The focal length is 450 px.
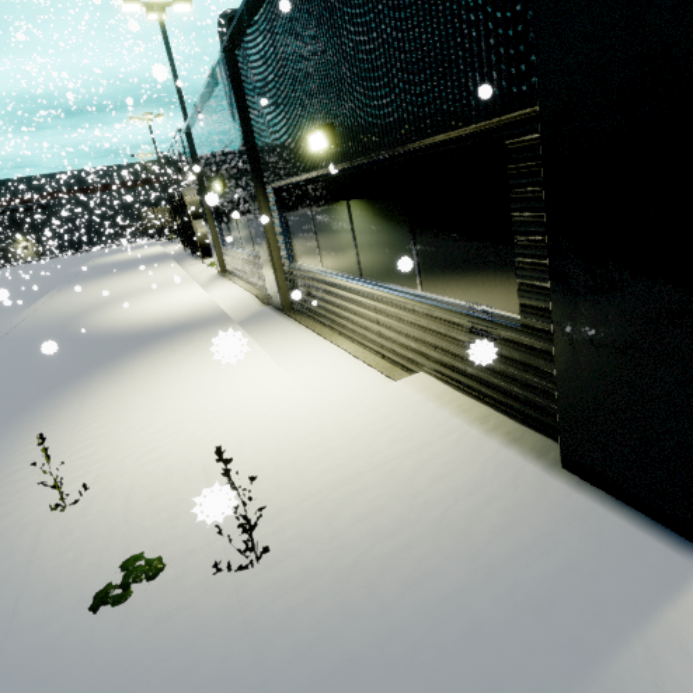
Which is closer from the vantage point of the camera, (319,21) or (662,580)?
(662,580)

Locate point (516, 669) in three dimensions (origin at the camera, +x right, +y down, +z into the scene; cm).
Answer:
(76, 142, 210)

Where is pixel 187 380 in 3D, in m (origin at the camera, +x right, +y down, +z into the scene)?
(-2.17, 0.44, 6.30)

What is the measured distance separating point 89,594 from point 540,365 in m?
3.40

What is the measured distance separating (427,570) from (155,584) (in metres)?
1.69

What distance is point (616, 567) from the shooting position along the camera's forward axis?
2.43 m

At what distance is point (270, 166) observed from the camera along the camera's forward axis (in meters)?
8.02

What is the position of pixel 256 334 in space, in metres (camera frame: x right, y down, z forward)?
(-1.66, -0.25, 8.37)

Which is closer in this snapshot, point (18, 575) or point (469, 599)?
point (469, 599)

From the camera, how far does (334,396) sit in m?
5.32

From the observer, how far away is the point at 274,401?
5127 millimetres

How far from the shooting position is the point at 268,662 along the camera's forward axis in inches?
92.9

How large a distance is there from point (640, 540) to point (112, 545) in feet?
11.3

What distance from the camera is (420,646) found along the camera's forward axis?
7.46ft

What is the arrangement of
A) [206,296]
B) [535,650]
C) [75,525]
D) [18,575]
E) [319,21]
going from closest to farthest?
1. [535,650]
2. [18,575]
3. [75,525]
4. [319,21]
5. [206,296]

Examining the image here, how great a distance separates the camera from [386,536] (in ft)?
9.69

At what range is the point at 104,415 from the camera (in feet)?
18.6

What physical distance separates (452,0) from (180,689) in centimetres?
443

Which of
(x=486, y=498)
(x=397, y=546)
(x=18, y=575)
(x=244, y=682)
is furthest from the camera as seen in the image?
(x=18, y=575)

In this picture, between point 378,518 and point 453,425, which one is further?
point 453,425

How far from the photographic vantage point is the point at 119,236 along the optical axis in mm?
67640

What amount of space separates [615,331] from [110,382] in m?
6.71

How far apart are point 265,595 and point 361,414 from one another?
202 centimetres
